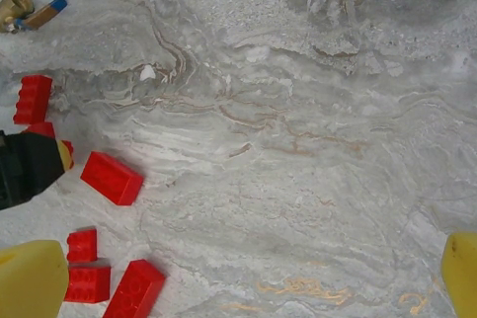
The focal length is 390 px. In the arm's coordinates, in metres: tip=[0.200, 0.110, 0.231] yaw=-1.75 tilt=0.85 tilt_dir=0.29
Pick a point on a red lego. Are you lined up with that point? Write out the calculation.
Red lego: at (140, 286)
Going straight down, the gripper lands at: (390, 233)
Gap right in the image ≈ -0.211 m
Gap up in the image ≈ -0.044 m
Image right, in the arm's axes = (cos(yaw), sin(yaw)) = (cos(-1.75), sin(-1.75)) = (-0.178, -0.984)
Image up, in the arm's axes = (-sin(yaw), cos(yaw)) = (0.984, -0.178)
Move = gap right × image right + gap up × image up = -0.211 × (-0.178, -0.984) + (-0.044) × (0.984, -0.178) = (-0.006, 0.215) m
Goal = tip + move = (0.200, 0.110) + (-0.006, 0.215) = (0.194, 0.325) m
Distance to move = √((-0.006)² + 0.215²) = 0.215 m
Lined up (within 0.02 m)? 0.215 ≥ 0.02, so no
